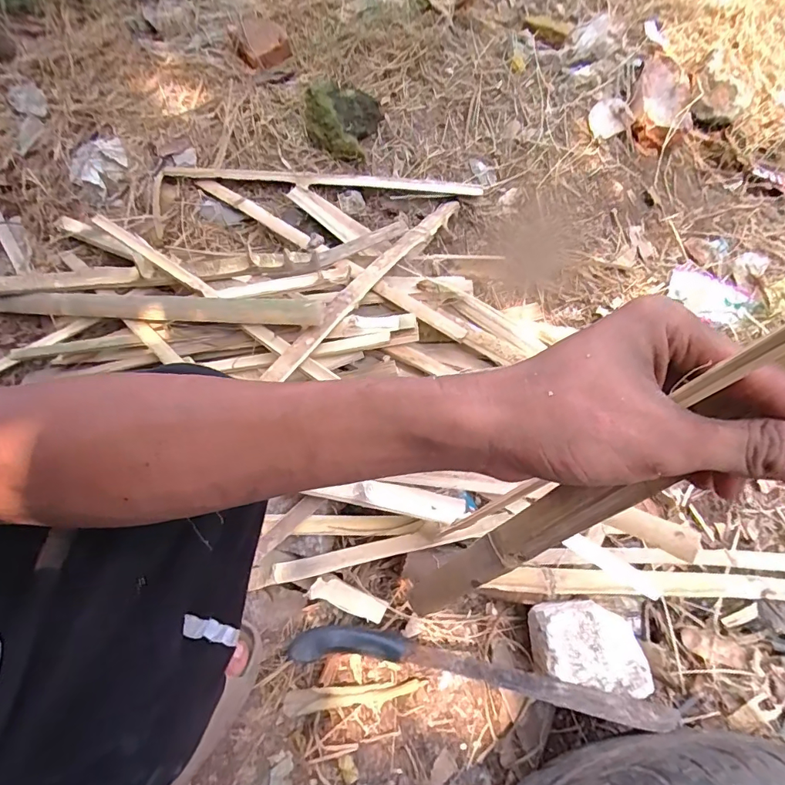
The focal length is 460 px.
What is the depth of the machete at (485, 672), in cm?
50.9
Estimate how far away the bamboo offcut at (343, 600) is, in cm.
56.4
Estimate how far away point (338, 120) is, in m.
0.755
